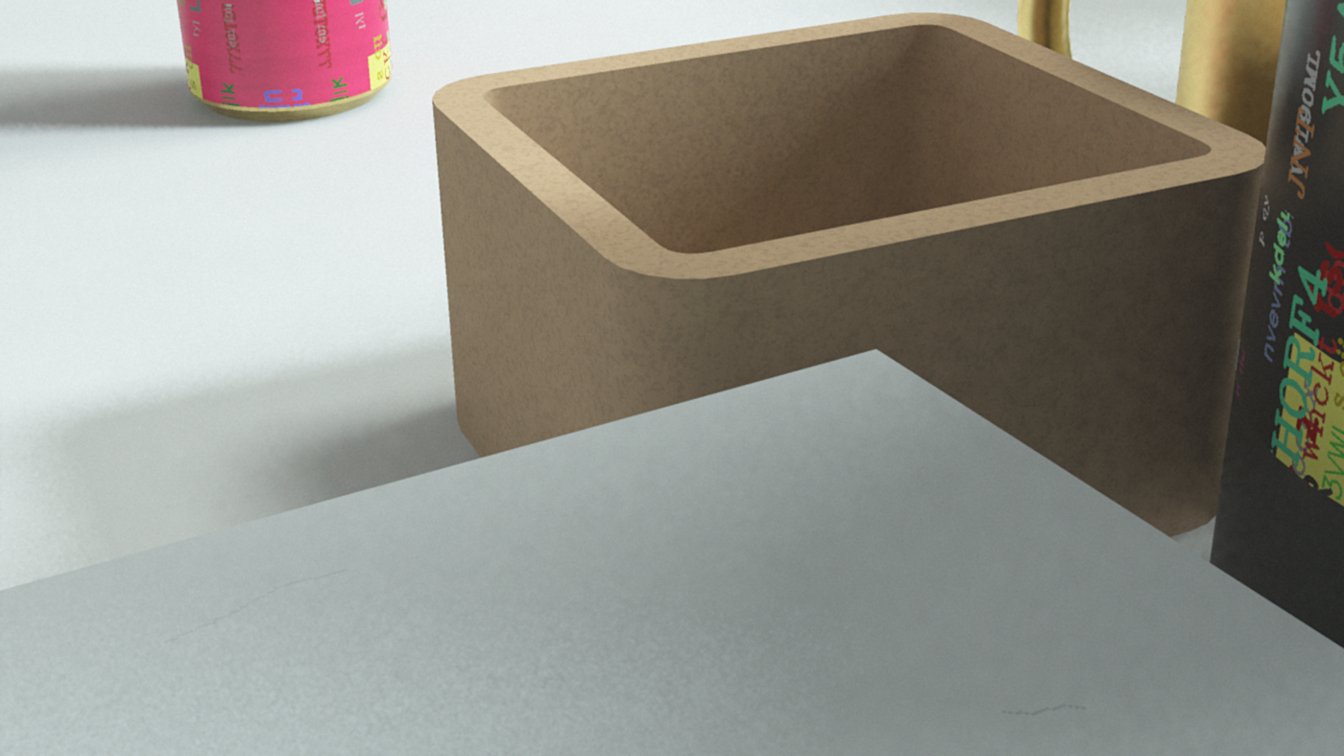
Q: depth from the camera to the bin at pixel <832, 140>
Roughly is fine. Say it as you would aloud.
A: thirty-two centimetres
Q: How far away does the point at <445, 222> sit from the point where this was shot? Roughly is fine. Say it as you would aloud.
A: twenty-nine centimetres
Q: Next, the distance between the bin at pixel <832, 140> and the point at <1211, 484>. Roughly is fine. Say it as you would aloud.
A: nine centimetres
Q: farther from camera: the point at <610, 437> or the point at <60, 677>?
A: the point at <610, 437>
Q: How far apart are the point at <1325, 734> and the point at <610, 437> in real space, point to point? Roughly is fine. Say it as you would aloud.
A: eight centimetres
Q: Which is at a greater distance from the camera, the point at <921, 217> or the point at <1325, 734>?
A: the point at <921, 217>
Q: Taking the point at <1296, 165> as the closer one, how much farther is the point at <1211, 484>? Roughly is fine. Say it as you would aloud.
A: seven centimetres
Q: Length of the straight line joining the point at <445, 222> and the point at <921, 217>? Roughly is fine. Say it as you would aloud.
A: nine centimetres
